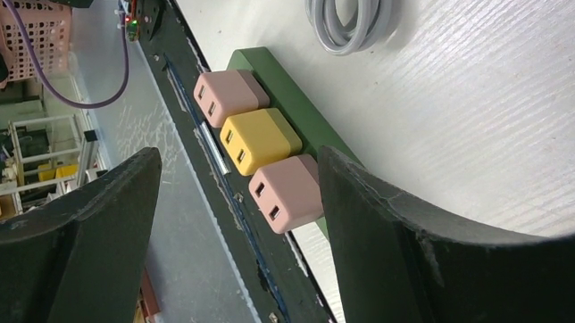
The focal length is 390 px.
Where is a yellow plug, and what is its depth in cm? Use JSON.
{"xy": [260, 137], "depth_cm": 26.4}
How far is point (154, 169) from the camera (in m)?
0.139
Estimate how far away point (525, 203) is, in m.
0.194
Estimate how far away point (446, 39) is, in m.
0.214
